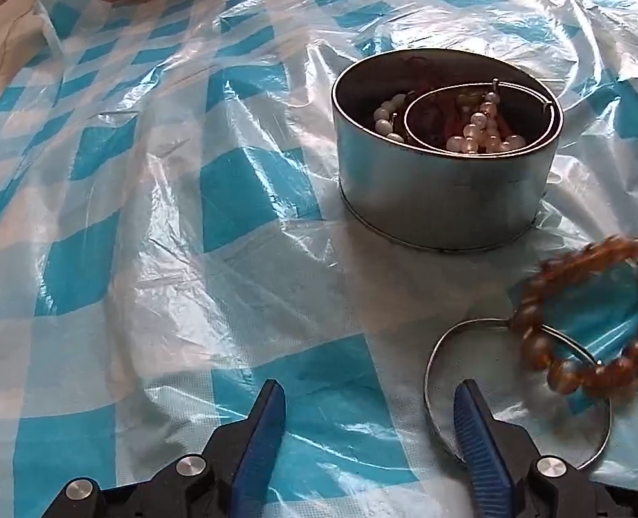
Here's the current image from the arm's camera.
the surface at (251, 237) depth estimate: 6.5 in
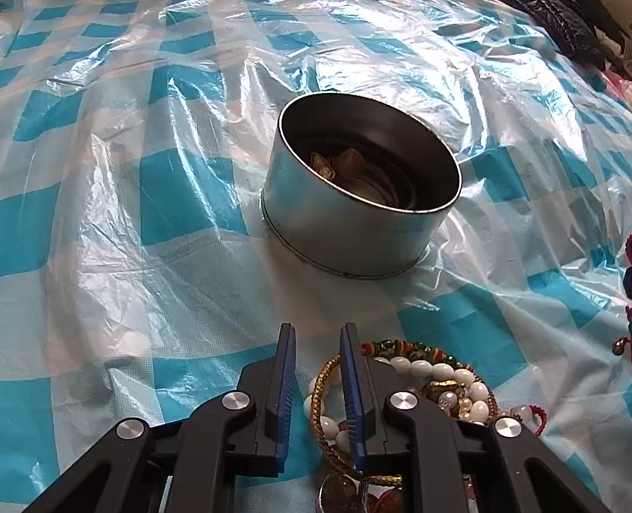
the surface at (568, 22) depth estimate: 22.7 in
